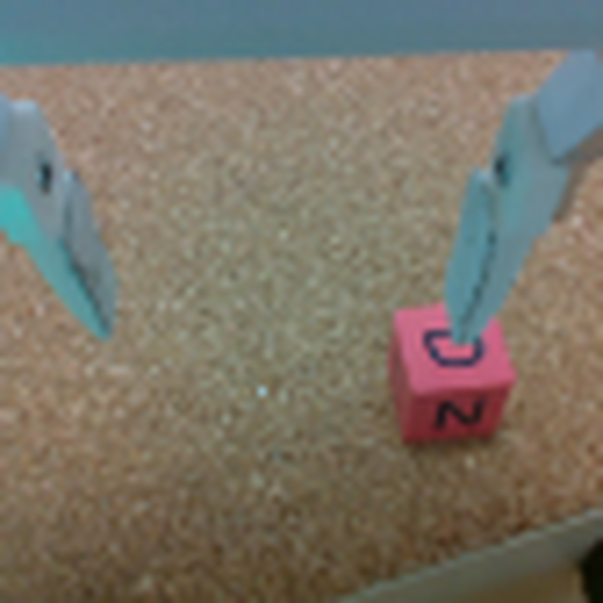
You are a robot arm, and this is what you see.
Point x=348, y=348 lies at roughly 29.8 cm from the camera.
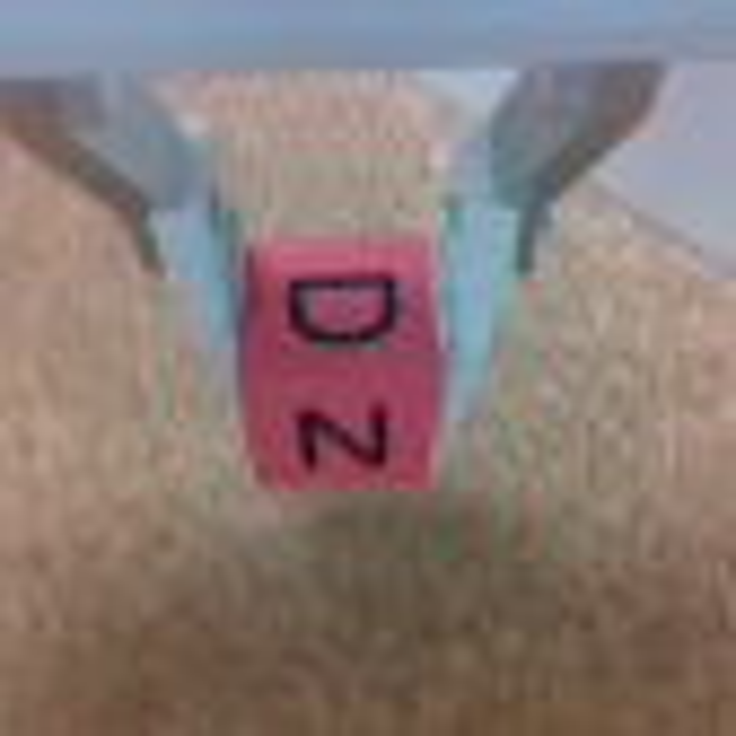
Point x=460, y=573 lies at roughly 21.9 cm from the camera.
